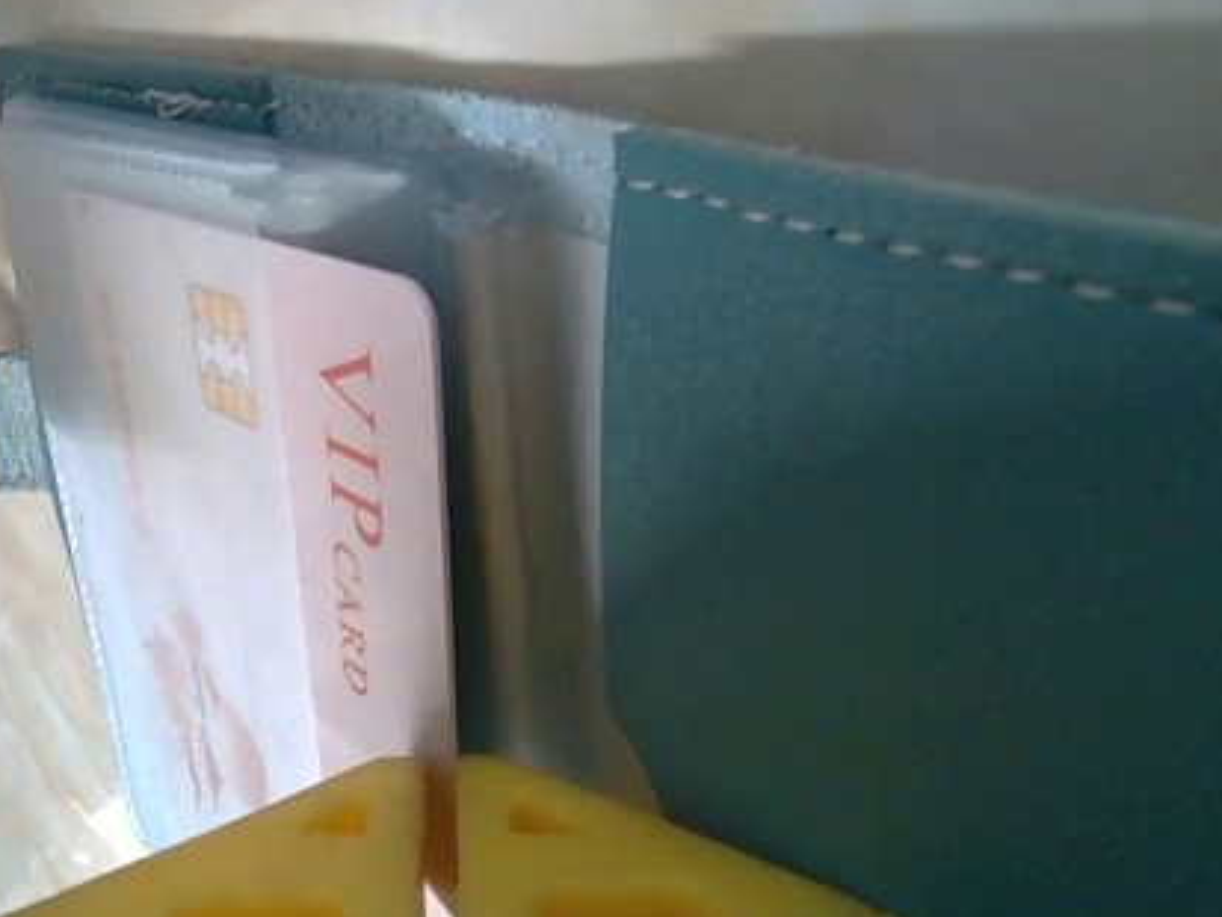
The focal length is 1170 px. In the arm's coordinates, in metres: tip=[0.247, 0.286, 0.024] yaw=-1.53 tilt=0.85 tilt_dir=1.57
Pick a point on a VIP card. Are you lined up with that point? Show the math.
VIP card: pixel (276, 513)
Spot straight below the gripper: (513, 771)
Gap right in the picture ≈ -0.023 m
Gap up in the picture ≈ 0.018 m
Picture right, in the arm's axes = (cos(yaw), sin(yaw)) = (cos(-1.53), sin(-1.53)) = (0.041, -0.999)
Picture up, in the arm's axes = (-sin(yaw), cos(yaw)) = (0.999, 0.041)
Move = gap right · picture right + gap up · picture up = -0.023 · (0.041, -0.999) + 0.018 · (0.999, 0.041) = (0.017, 0.024) m
Goal = tip + move = (0.247, 0.286) + (0.017, 0.024) = (0.264, 0.310) m
Length of the move = √(0.017² + 0.024²) = 0.029 m
Lined up (within 0.02 m)? 0.029 ≥ 0.02, so no
